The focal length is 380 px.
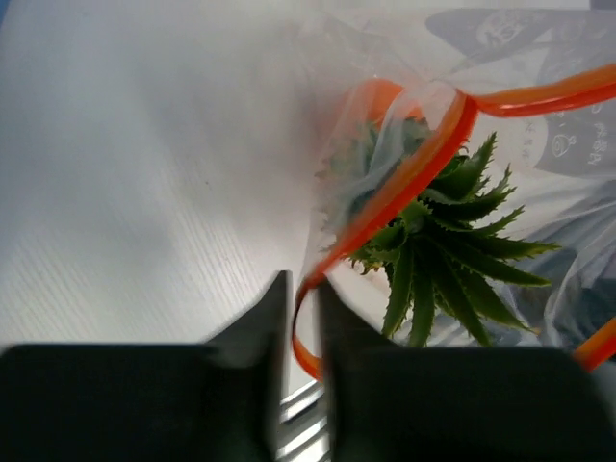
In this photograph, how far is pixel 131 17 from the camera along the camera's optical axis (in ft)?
0.875

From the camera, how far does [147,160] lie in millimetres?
280

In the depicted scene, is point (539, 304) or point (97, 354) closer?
point (97, 354)

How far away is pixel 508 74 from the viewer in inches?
16.36

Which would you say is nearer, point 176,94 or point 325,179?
point 176,94

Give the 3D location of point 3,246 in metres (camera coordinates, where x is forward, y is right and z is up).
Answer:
(0.246, -0.203, -0.008)

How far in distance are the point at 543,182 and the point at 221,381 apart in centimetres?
53.6

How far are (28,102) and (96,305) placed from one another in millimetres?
145

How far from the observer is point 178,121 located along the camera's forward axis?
28.7cm

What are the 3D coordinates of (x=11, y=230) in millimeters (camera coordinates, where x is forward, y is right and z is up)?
(247, -199, 3)

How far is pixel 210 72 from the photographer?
29.4 centimetres

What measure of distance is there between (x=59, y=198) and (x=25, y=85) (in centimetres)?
7.6

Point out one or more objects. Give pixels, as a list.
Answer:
- zipper (410, 174)

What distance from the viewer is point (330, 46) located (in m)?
0.338

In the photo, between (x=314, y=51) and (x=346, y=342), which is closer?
(x=346, y=342)

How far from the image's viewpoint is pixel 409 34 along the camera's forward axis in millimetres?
375

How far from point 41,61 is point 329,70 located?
8.65 inches

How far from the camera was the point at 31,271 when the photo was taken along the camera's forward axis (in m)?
0.254
